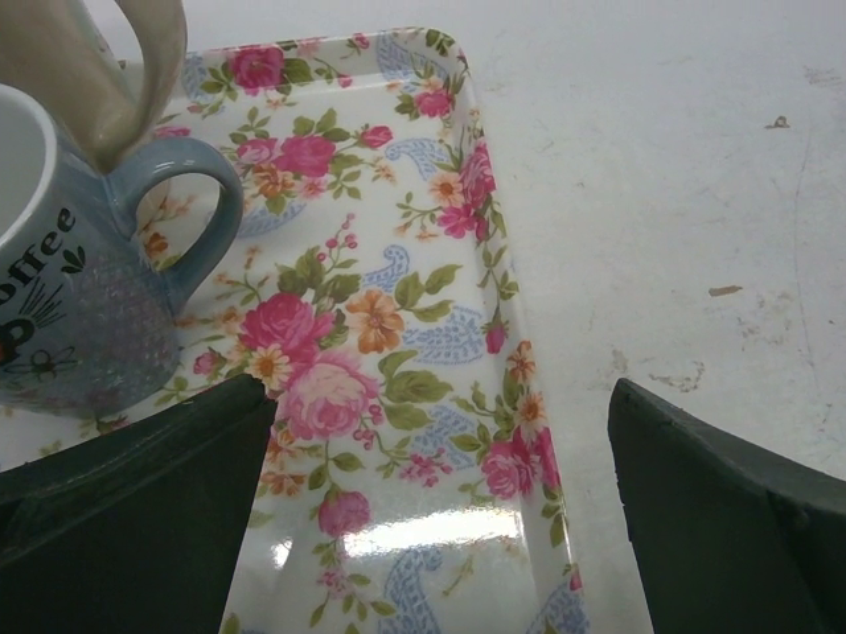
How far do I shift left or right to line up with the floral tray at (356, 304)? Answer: Left by 0.031 metres.
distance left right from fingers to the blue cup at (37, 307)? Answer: Left by 0.089 metres.
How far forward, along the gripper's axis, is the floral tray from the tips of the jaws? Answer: Approximately 0.056 metres.
